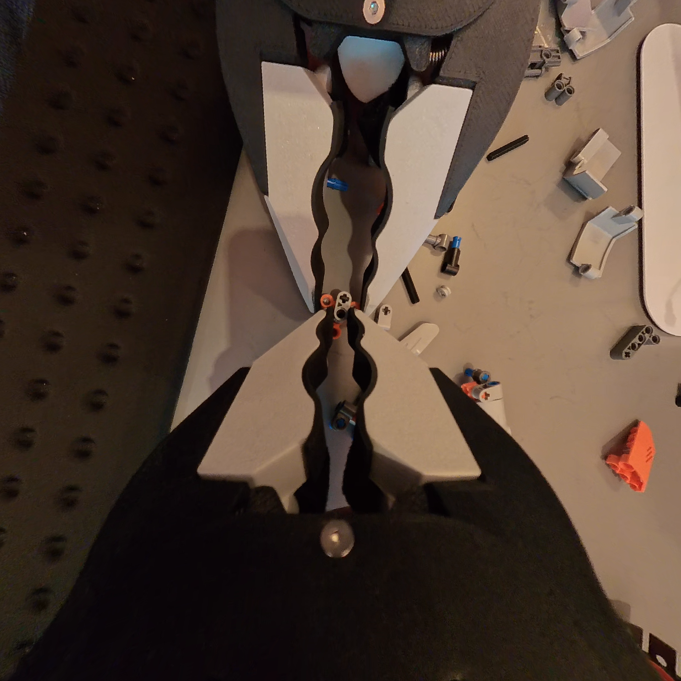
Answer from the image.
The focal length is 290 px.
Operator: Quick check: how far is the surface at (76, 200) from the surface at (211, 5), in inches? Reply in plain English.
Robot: The Euclidean distance from the surface at (76, 200) to the surface at (211, 5) measures 4.6 in.
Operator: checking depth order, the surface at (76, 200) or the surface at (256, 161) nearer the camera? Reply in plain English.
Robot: Measured from the camera, the closer of the surface at (76, 200) and the surface at (256, 161) is the surface at (256, 161).
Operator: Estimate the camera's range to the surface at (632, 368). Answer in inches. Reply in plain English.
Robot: The surface at (632, 368) has a depth from the camera of 7.8 in.
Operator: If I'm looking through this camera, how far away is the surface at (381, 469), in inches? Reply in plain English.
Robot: The z-distance from the camera to the surface at (381, 469) is 2.8 in.
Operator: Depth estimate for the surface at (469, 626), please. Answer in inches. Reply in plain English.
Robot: Seen from the camera, the surface at (469, 626) lies at a depth of 1.6 in.
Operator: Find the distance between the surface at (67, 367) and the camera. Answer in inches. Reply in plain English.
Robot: The camera sees the surface at (67, 367) at a depth of 5.1 in.
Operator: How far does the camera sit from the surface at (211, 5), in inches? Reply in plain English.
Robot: The camera sees the surface at (211, 5) at a depth of 5.6 in.
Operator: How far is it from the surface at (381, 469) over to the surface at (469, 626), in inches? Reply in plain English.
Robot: The surface at (381, 469) and the surface at (469, 626) sit about 1.3 in from each other.
